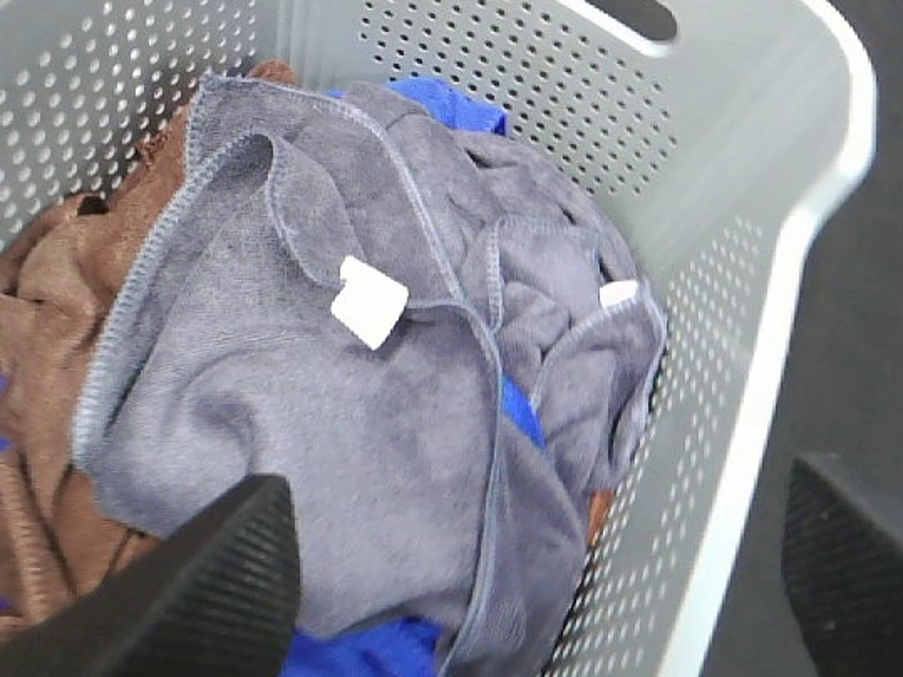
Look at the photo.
Q: What lateral offset separates the grey perforated basket at pixel (786, 158) from the gripper's fingertips? Use a full sentence.
A: To be in line with the grey perforated basket at pixel (786, 158), the fingertips should slide 10.9cm right.
Q: What up/down adjustment of the end effector, in its own frame, centers it on the grey perforated basket at pixel (786, 158)? Use a full sentence.
A: Seen from the wrist camera, the grey perforated basket at pixel (786, 158) sits off the gripper axis vertically, at 0.8cm up.
Q: Is the tool tip left of the grey-purple towel at pixel (335, 396)? Reply YES or NO.
A: NO
Q: Question for the scene: gripper goes 40cm ahead in its facing direction — is the grey-purple towel at pixel (335, 396) still beyond it? Reply YES or NO.
A: NO
Q: find the forward offset of the grey perforated basket at pixel (786, 158) from the fingertips along the approach axis
Use a full sentence.
A: To be level with the grey perforated basket at pixel (786, 158), the gripper must still advance 24.2cm.
